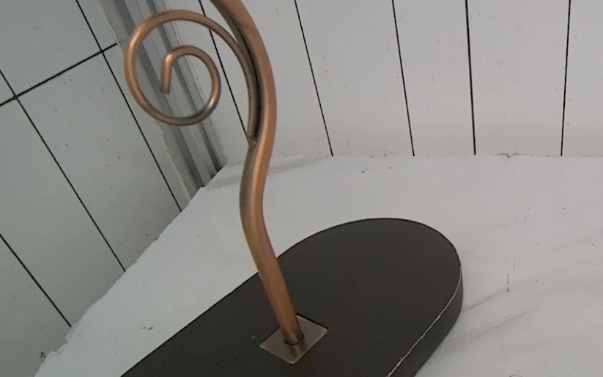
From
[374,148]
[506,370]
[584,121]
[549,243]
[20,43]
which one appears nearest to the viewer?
[506,370]

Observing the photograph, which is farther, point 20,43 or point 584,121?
point 20,43

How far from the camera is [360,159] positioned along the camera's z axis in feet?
1.448

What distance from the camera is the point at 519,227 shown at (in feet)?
1.023

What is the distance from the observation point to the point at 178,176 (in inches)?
20.18

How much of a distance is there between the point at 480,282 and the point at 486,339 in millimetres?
45

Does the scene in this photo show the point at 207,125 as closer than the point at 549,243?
No

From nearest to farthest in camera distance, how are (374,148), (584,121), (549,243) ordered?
(549,243), (584,121), (374,148)

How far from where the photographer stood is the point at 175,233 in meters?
0.407

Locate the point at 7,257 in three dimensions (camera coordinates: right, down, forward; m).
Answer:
(-0.167, 0.045, 0.381)

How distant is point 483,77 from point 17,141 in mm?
319

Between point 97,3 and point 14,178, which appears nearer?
point 14,178

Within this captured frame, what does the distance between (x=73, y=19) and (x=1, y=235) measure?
158 millimetres

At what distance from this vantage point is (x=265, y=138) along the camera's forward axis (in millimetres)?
219

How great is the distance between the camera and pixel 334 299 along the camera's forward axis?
270mm

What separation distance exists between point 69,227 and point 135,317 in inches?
4.44

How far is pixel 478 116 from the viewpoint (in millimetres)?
415

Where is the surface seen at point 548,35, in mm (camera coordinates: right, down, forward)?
(188, -115, 366)

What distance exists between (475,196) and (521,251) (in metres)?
0.071

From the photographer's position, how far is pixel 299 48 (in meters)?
0.450

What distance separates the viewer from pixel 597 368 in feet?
0.669

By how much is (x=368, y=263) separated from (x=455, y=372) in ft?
0.267

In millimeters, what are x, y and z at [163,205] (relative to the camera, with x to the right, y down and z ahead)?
(-108, 17, 494)
